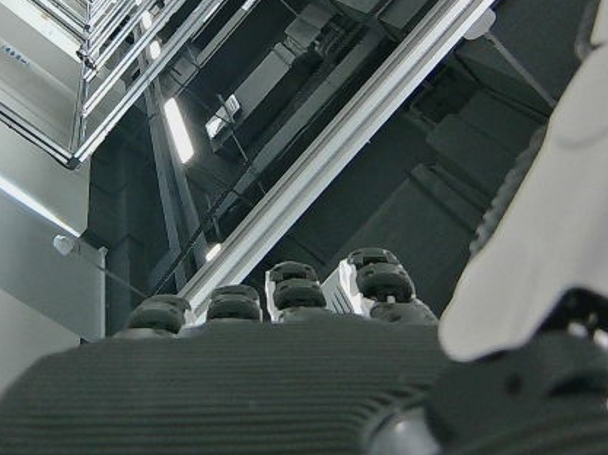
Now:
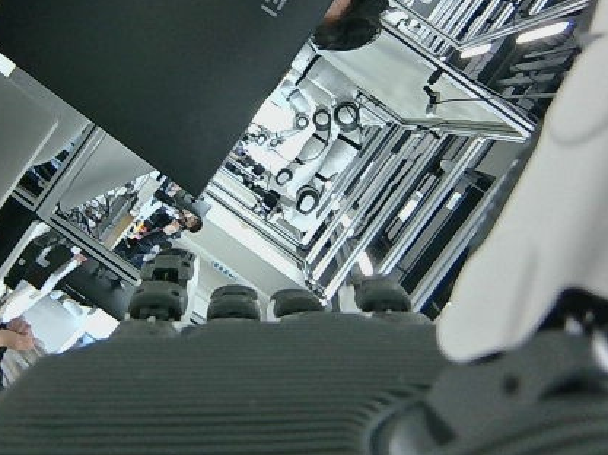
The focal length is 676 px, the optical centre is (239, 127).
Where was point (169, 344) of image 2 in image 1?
on the gripper
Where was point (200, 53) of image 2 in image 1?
out of view
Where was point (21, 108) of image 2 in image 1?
out of view
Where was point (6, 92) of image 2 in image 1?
out of view
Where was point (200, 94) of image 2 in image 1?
out of view
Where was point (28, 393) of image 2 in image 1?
on the gripper
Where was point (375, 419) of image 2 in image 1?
on the gripper
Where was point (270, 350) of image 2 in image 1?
on the gripper
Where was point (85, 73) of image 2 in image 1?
out of view
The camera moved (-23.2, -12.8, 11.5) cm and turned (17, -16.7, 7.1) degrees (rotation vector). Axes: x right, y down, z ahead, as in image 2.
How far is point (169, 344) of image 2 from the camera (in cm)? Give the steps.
Same point in image 1: it moves with the camera, so can't triangulate
Depth ≈ 11.0 cm
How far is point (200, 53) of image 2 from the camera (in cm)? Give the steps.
Same point in image 1: out of view, so can't triangulate
Depth ≈ 71.3 cm
